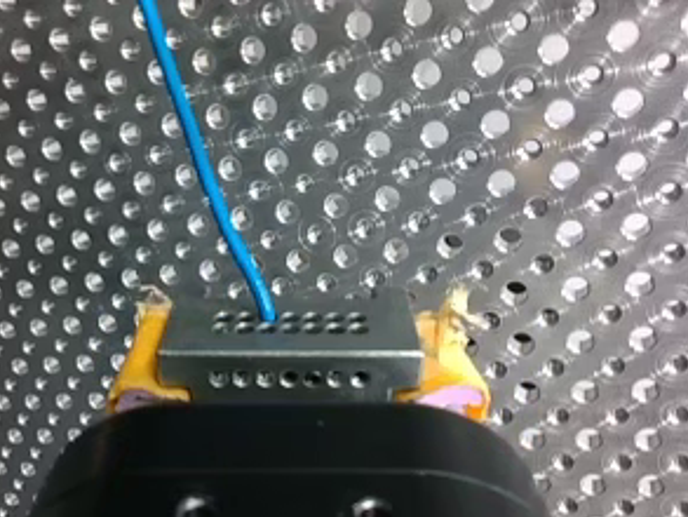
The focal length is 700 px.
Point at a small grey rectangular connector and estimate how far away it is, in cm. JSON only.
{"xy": [339, 353], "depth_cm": 11.4}
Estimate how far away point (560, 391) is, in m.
0.261
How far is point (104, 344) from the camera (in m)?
0.331
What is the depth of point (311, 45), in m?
0.247
